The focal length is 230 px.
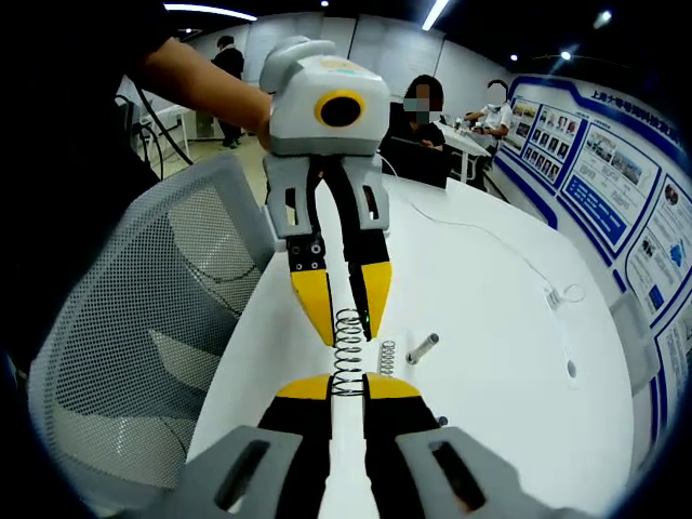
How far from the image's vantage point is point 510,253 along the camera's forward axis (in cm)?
46.6

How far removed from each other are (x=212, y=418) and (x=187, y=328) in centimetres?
11.8

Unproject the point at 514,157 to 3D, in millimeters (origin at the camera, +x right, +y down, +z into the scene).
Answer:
(2737, -1841, 2733)

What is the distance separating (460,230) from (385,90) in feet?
1.454

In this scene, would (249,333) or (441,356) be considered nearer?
(249,333)

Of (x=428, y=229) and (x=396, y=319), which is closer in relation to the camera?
(x=396, y=319)

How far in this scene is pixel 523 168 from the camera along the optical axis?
2.481 metres

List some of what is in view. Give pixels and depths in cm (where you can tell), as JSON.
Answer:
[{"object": "mesh chair", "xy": [163, 314]}, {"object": "pin", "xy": [422, 346], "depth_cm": 22.3}, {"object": "spring", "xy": [346, 353]}]

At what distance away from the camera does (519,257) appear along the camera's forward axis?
0.463 meters

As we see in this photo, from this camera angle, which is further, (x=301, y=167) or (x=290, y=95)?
(x=301, y=167)

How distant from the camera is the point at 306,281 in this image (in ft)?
0.423

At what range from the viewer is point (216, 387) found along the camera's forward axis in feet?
0.604

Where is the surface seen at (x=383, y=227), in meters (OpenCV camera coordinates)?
(0.021, -0.026, 0.145)

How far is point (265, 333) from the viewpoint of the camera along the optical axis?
9.50 inches

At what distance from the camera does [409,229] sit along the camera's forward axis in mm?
434

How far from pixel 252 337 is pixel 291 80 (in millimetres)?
245

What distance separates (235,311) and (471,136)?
119.66 inches

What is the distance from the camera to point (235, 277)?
0.292 meters
